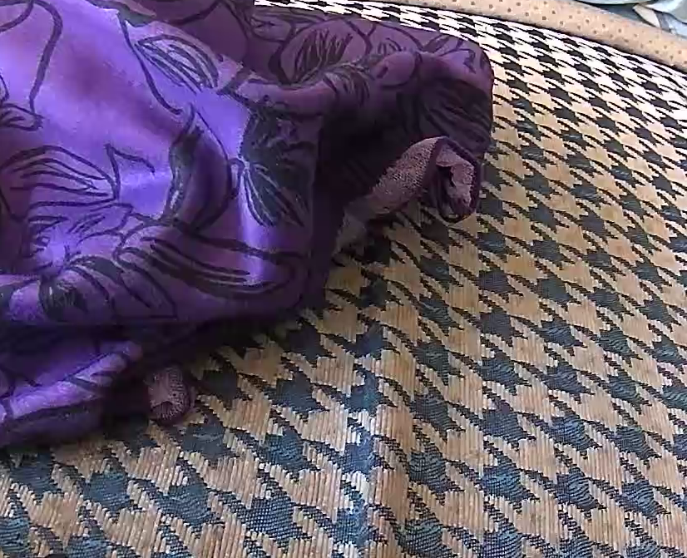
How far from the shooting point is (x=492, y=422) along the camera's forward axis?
0.193 metres

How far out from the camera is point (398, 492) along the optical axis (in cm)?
16.5

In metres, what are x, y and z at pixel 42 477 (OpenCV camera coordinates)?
(-0.090, 0.057, 0.163)

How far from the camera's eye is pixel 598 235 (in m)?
0.264

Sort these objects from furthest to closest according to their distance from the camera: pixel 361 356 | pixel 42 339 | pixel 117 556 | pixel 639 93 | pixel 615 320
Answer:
pixel 639 93 > pixel 615 320 > pixel 361 356 > pixel 42 339 > pixel 117 556

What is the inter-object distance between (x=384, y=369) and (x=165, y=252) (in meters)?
0.077

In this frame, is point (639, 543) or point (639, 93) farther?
point (639, 93)

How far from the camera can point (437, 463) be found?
0.586 ft

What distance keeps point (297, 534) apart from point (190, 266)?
7.9 centimetres

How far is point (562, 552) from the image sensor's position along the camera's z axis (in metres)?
0.160

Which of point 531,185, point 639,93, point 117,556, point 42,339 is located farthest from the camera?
point 639,93

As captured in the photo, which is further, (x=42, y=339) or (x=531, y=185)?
(x=531, y=185)

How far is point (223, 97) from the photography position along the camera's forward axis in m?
0.155

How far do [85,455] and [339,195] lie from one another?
0.385 feet

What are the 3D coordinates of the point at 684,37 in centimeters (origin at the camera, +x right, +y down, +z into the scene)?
(27.1, -20.7, 41.8)

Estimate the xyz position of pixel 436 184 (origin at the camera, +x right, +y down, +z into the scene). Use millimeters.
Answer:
(34, -35, 225)

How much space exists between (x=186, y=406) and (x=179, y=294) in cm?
3.9

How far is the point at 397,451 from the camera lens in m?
0.173

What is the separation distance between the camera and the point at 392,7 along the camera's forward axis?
0.406 meters

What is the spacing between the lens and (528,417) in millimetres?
195

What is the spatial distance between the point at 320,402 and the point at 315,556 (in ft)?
0.172

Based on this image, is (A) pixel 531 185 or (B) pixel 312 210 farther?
(A) pixel 531 185

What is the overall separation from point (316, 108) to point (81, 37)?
0.248 ft
